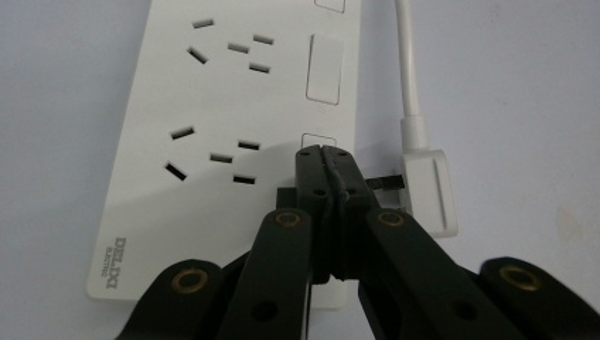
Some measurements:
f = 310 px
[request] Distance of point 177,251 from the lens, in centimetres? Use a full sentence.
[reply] The depth of point 177,251 is 10.0 centimetres.
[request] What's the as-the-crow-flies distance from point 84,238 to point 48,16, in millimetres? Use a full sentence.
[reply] Point 84,238 and point 48,16 are 92 millimetres apart.
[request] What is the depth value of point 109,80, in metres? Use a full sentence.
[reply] Relative to the camera, point 109,80 sits at a depth of 0.128 metres.
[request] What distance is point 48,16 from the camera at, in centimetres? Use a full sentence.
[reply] Relative to the camera, point 48,16 sits at a depth of 12.6 centimetres.
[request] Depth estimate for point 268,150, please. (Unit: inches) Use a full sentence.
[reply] From the viewpoint of this photo, point 268,150 is 4.6 inches away.
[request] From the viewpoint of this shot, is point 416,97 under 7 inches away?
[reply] Yes
